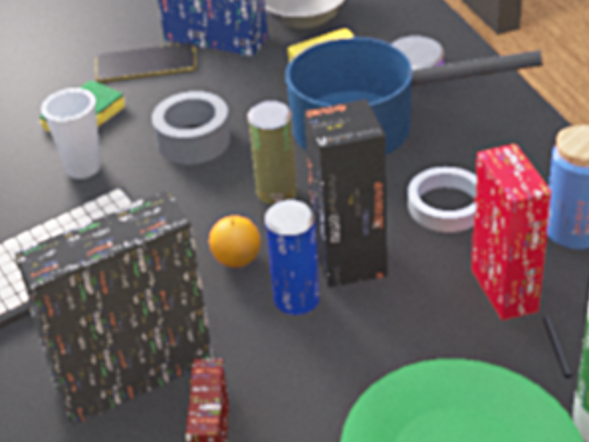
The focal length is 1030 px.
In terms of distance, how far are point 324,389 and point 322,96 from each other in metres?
0.529

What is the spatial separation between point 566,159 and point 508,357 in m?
0.229

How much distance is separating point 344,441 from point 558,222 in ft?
1.263

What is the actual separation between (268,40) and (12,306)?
0.651 m

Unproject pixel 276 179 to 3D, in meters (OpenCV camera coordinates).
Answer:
(-0.023, -0.053, 1.304)

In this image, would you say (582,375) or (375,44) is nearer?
(582,375)

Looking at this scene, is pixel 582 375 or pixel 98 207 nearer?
pixel 582 375

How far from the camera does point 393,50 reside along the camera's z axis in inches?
56.29

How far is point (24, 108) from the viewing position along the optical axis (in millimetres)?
1542

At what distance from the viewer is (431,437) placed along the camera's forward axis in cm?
106.3

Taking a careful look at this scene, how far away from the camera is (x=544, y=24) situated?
9.331 ft

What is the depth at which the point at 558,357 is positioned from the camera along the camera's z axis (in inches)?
44.35

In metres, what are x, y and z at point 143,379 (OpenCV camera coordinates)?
(-0.162, 0.169, 1.111)

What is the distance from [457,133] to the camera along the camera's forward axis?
56.22 inches

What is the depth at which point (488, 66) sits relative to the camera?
4.444ft

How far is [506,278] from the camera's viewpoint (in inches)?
44.54
